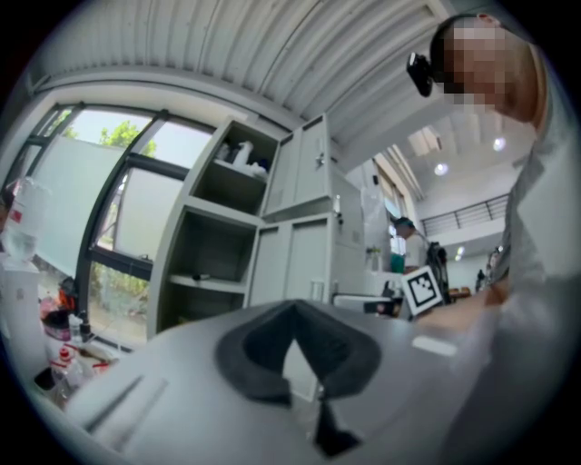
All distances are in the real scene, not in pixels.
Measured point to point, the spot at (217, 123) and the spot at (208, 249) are 139.6 cm apart.
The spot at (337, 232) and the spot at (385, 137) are 136.3 cm apart.
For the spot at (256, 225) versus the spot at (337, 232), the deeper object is the spot at (337, 232).
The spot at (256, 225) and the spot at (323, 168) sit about 27.4 cm from each other.
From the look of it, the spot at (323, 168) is 35.8 cm from the camera.
